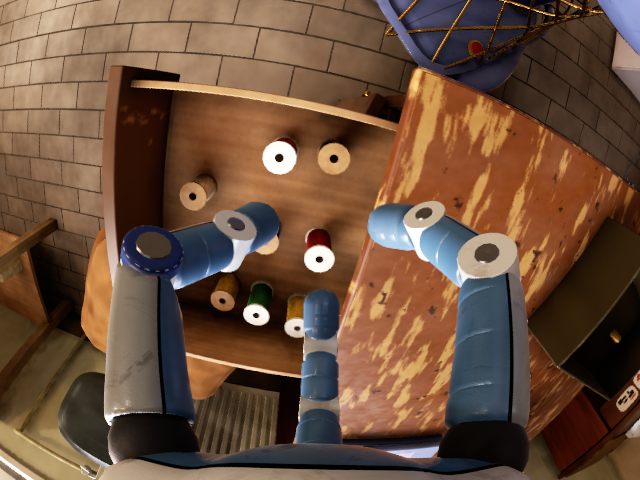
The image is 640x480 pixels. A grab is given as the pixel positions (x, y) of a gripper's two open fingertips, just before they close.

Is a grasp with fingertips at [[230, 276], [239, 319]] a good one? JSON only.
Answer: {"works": false, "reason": "misses"}

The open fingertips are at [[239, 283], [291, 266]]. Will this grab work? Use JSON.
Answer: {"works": false, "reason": "slips"}

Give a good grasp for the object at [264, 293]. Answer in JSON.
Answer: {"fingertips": [[240, 295], [279, 305]]}

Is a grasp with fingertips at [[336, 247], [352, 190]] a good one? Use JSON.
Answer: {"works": false, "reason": "finger_hits_object"}

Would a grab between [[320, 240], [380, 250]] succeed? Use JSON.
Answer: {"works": false, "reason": "finger_hits_object"}

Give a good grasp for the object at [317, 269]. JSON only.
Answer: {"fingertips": [[295, 247], [340, 245]]}

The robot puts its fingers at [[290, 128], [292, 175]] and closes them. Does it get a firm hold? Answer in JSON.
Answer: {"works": true}

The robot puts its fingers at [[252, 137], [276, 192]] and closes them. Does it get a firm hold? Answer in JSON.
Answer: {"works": false, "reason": "slips"}

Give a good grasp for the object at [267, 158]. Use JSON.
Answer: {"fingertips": [[261, 139], [303, 166]]}

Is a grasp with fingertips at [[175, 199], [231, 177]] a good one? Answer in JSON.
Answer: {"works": false, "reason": "blocked"}

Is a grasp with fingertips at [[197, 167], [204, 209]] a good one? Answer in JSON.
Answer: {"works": true}

